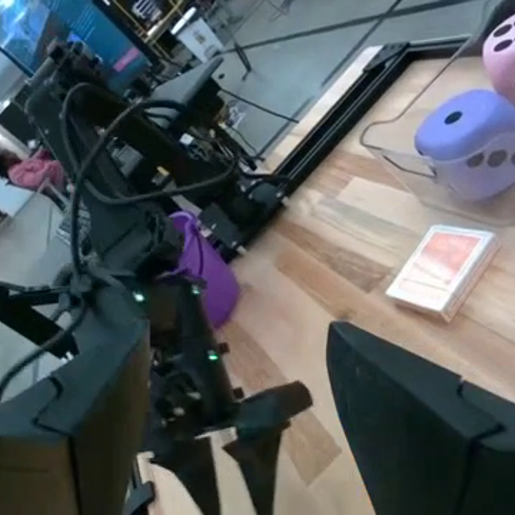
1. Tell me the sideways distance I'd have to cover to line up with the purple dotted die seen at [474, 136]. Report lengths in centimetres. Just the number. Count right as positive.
24.5
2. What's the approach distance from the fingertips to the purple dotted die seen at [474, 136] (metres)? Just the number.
0.346
